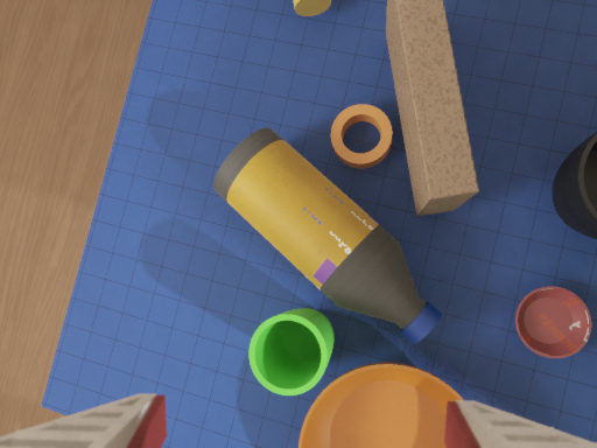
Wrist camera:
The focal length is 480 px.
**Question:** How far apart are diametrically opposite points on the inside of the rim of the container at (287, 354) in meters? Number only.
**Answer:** 0.044

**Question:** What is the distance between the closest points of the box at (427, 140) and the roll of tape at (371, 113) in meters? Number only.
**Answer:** 0.009

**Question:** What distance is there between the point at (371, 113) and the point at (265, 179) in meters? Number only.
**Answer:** 0.107

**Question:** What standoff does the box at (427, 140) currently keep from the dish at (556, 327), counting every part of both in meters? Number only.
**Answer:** 0.082

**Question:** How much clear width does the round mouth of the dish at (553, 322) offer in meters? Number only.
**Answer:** 0.049

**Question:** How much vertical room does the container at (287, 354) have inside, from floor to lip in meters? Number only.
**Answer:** 0.079

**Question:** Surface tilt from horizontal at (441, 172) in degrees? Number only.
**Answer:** 0

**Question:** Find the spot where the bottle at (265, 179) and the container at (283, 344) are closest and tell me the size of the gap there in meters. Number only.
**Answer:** 0.015

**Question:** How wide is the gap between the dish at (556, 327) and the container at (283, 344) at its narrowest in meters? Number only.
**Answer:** 0.136

